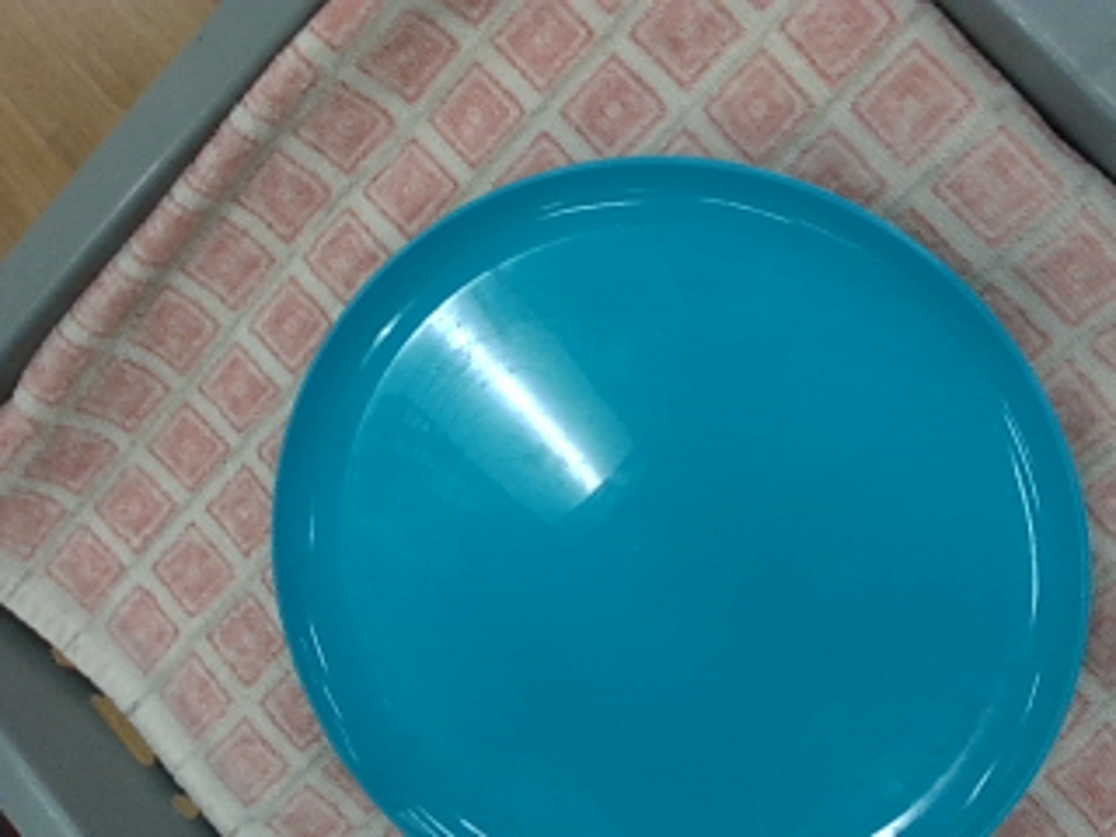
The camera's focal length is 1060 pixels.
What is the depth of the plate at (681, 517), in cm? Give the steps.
Real span ≈ 17.3 cm
Edges: (277, 498), (1079, 498)
Span in pixels = 1079 − 277 = 802 px
Depth = focal length × real span ÷ span in pixels = 1060 × 17.3 ÷ 802 = 22.9 cm
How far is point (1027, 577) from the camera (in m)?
0.216
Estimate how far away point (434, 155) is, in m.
0.241
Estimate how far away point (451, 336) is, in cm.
24.2
